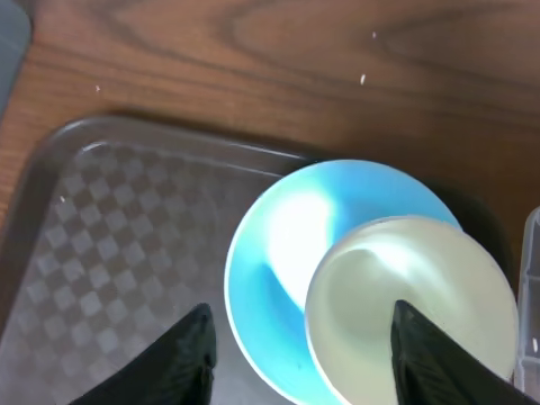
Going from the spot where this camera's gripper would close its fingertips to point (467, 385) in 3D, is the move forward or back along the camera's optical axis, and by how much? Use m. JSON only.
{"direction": "back", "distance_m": 0.040}

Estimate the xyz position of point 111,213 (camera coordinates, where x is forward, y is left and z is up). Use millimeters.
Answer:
(243, 101, -7)

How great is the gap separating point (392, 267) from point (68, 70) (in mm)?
259

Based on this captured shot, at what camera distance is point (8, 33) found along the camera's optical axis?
257 mm

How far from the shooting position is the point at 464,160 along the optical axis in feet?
0.733

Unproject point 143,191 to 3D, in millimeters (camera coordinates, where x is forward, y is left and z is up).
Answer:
(243, 82, 7)

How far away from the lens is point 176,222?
237mm

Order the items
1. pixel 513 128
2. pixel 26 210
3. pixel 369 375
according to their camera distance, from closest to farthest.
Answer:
pixel 369 375 < pixel 513 128 < pixel 26 210

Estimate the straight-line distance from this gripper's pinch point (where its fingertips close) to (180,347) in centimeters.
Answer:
3.4

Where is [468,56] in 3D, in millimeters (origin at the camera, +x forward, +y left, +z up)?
(236, -134, 99)

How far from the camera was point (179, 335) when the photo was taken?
76 millimetres

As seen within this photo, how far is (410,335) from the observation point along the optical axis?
7.7cm

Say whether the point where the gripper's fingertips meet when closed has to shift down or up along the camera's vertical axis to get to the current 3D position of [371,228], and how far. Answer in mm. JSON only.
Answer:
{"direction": "up", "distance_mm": 25}

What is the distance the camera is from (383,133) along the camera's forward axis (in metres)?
0.233

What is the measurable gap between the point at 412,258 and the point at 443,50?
17.2cm

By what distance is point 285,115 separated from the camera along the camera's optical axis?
24.2 centimetres

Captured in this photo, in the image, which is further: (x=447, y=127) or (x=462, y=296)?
(x=447, y=127)

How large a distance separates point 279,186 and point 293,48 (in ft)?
0.398

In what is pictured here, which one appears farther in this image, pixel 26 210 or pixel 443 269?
pixel 26 210

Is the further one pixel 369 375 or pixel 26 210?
pixel 26 210

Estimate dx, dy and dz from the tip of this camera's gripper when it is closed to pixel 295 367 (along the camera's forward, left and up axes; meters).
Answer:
(0.081, -0.006, -0.045)

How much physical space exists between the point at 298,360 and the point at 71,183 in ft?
0.604

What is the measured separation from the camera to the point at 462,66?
0.235 m

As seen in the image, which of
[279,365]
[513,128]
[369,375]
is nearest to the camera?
[369,375]

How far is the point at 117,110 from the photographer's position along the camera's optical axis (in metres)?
0.257

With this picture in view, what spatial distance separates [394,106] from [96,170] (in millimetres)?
202

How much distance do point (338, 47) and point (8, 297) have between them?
0.268m
